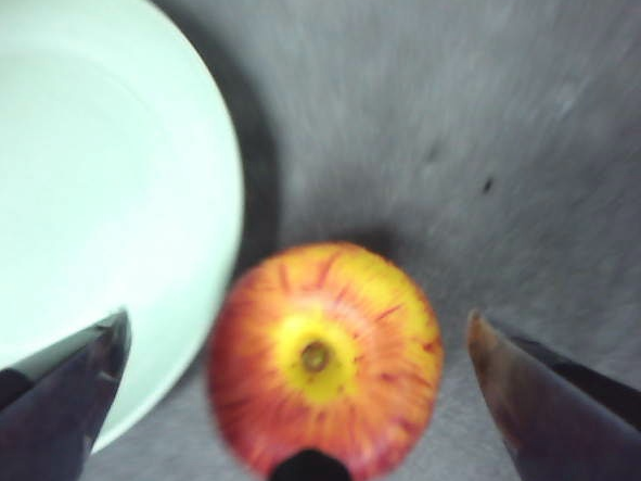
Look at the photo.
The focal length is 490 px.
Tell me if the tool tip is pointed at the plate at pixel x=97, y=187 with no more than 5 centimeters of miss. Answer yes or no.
No.
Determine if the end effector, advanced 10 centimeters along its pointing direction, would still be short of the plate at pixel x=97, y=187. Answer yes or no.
No.
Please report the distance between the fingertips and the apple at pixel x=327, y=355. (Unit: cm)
Approx. 1.1 centimeters.
